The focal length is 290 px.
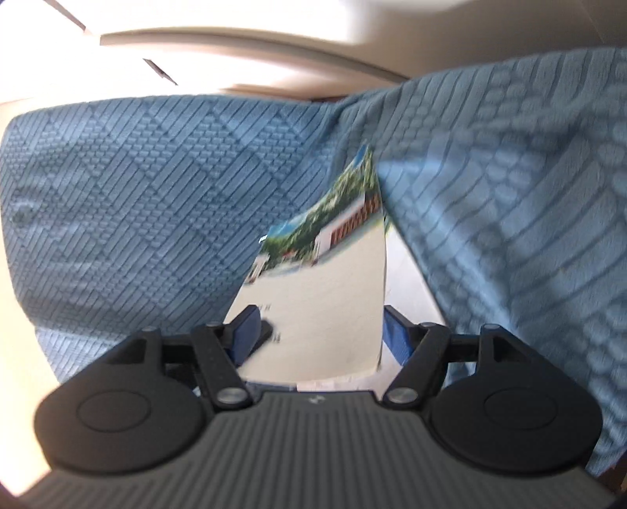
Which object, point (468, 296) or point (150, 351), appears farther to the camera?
point (468, 296)

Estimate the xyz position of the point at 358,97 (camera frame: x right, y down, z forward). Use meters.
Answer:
(0.043, -0.158, 0.282)

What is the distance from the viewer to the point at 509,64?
10.2 cm

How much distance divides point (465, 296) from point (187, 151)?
12.52 inches

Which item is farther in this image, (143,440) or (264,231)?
(264,231)

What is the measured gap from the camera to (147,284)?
34.5 cm

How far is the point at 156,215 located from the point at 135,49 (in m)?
0.25

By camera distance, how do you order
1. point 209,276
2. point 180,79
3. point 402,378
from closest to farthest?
point 402,378
point 209,276
point 180,79

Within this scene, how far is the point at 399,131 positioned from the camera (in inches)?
7.64

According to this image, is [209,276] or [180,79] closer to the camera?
[209,276]

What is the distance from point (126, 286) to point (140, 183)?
0.475 ft

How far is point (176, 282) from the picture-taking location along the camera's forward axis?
0.35 m

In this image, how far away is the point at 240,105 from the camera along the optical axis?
0.984 feet

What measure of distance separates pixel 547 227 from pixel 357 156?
0.19 metres

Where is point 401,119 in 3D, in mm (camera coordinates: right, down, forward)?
(61, -92, 194)

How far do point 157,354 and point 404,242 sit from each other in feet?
0.55

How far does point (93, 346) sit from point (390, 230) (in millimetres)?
501

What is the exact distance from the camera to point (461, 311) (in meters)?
0.14

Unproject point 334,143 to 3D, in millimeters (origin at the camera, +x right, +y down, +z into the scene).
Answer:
(18, -114, 314)

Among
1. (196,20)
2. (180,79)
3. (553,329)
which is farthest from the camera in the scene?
(180,79)

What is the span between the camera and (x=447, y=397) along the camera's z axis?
0.172 ft

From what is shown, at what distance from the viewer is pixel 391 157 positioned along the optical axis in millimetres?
203

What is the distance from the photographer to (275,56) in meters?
0.35
